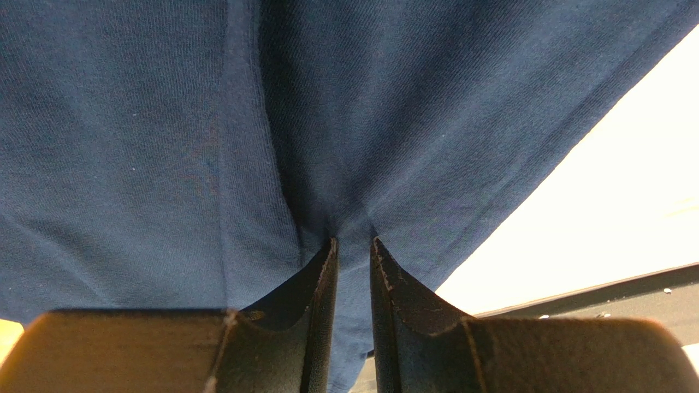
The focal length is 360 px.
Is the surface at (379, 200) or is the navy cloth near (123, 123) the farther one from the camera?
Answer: surface at (379, 200)
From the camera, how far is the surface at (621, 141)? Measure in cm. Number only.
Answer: 12.0
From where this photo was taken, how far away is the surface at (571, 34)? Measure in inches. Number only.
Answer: 3.5
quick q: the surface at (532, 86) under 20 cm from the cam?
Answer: Yes.
